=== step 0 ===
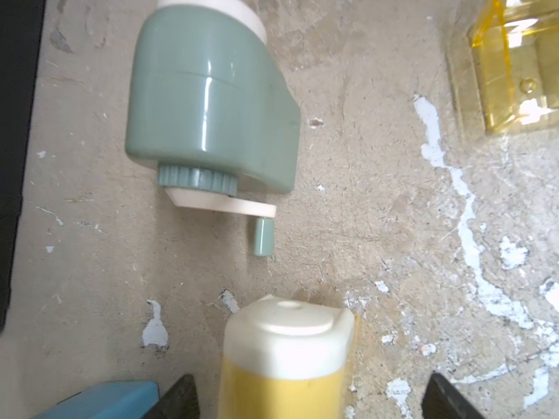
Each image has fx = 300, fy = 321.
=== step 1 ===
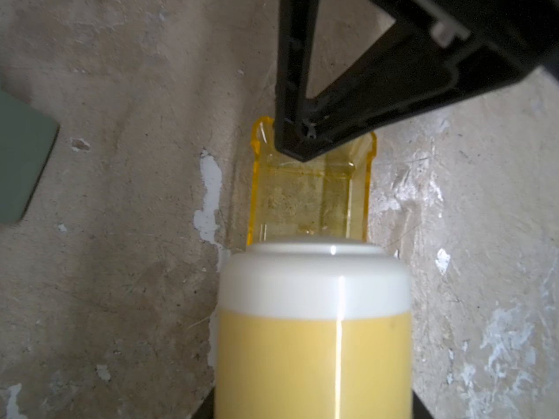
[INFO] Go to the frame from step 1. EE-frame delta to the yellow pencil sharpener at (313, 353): 1 mm to the left; 36 mm up; 17 mm back
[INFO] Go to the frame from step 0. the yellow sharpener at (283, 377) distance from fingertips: 11 mm
